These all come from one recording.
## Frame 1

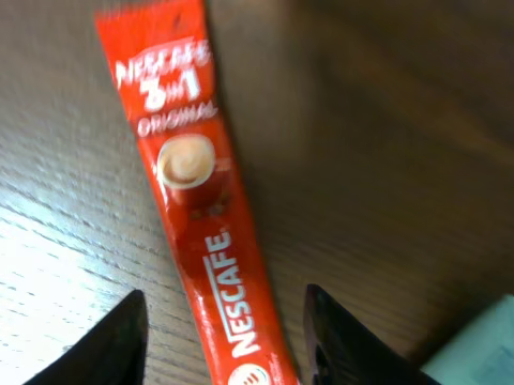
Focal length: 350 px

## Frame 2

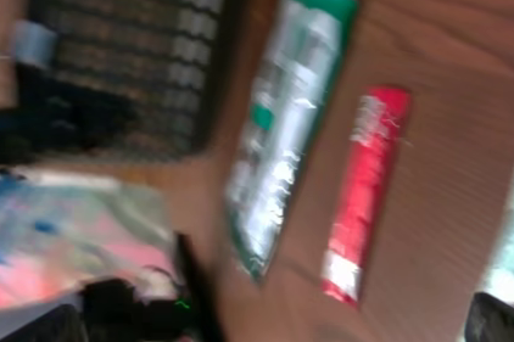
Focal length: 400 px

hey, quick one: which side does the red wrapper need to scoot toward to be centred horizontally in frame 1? right
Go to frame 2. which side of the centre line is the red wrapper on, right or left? right
